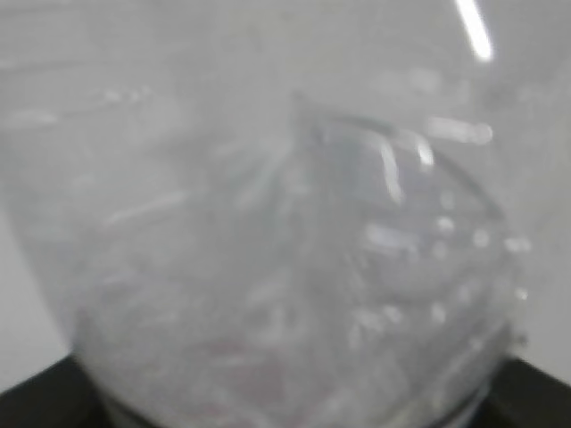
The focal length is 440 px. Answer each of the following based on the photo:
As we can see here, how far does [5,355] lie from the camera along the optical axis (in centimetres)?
31.5
